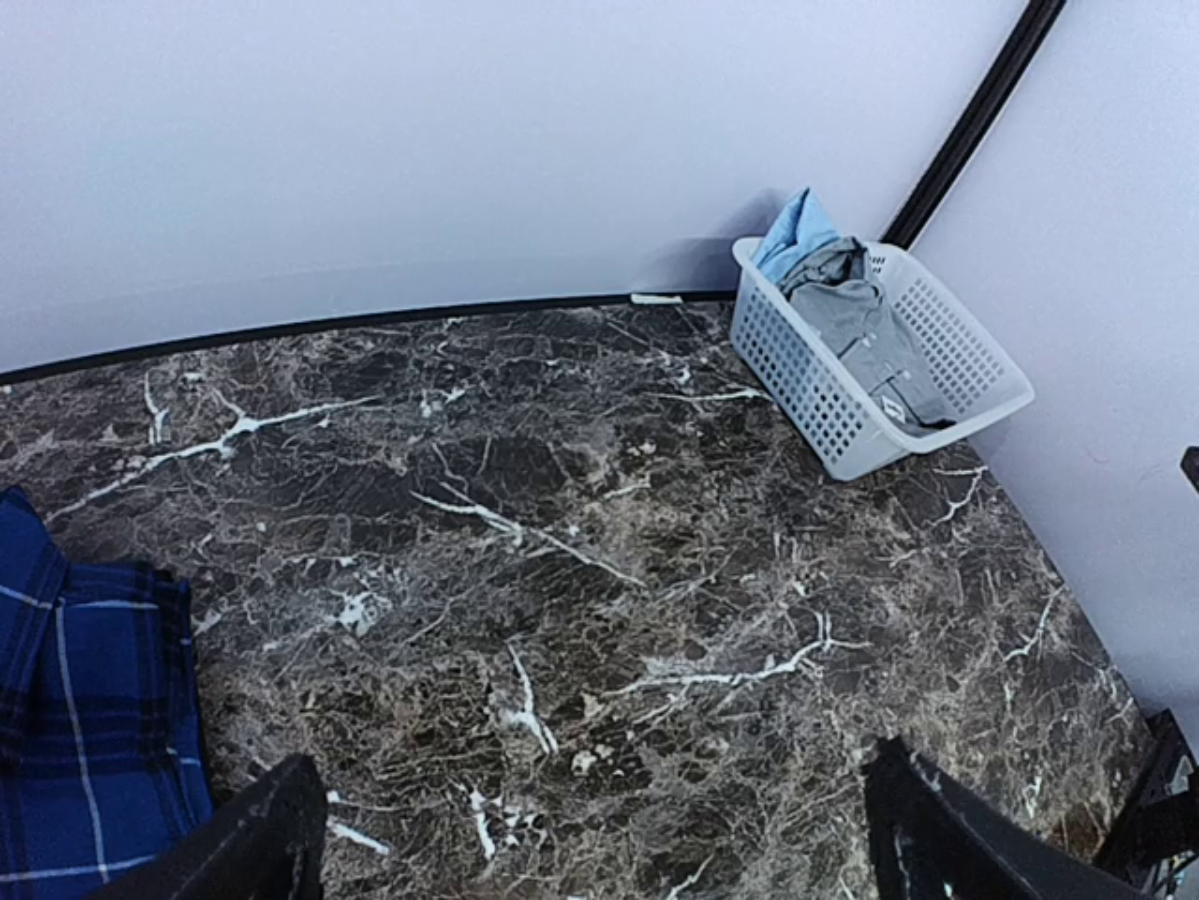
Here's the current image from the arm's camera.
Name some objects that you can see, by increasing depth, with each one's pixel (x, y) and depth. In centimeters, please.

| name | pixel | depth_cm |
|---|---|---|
| blue plaid cloth | [102, 773] | 20.8 |
| light blue cloth | [802, 227] | 57.6 |
| gray cloth | [834, 287] | 59.8 |
| white plastic basket | [973, 374] | 67.6 |

